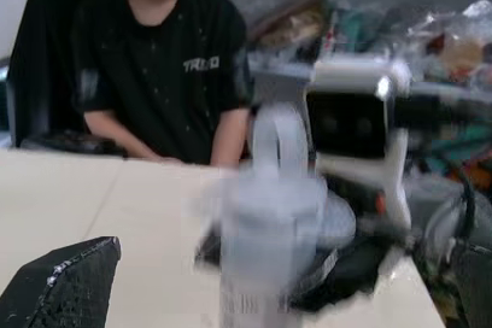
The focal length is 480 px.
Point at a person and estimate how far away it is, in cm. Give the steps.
Location: (160, 36)
Endpoints: (71, 47), (242, 47)
Size in pixels = 242 - 71 = 171 px
Physical size ≈ 38.9 cm
Depth = focal length · physical size / size in pixels = 480 · 38.9 / 171 = 109.2 cm
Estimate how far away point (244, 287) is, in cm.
17.7
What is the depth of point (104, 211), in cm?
58.3
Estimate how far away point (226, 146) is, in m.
1.155
